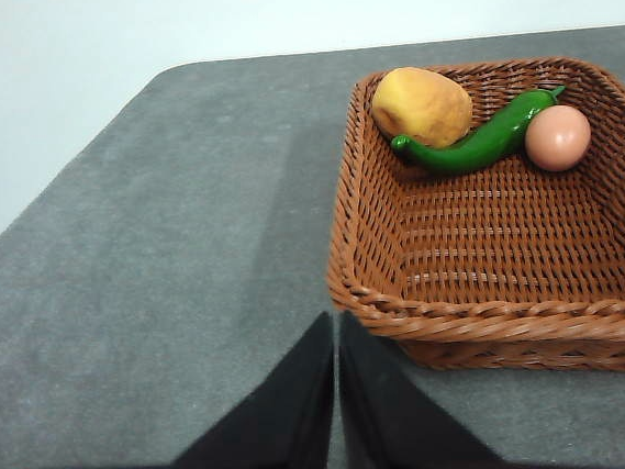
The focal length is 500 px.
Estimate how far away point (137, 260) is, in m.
0.34
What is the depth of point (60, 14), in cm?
67.8
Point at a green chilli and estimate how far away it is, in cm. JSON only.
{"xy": [477, 140], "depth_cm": 36.8}
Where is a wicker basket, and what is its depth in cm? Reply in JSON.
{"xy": [504, 326], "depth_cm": 19.2}
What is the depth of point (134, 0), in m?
0.67
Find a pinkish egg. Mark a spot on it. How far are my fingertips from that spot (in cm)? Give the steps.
Where the fingertips would meet: at (340, 325), depth ≈ 12.3 cm
Pinkish egg: at (558, 136), depth ≈ 34.5 cm
Ahead = object depth − fingertip depth = 34.5 − 12.3 = 22.2 cm
Right of the fingertips ≈ 15.2 cm
Down from the fingertips ≈ -7.7 cm
Total distance = √(ahead² + right² + down²) = √(22.2² + 15.2² + (-7.7)²) = 28.0 cm
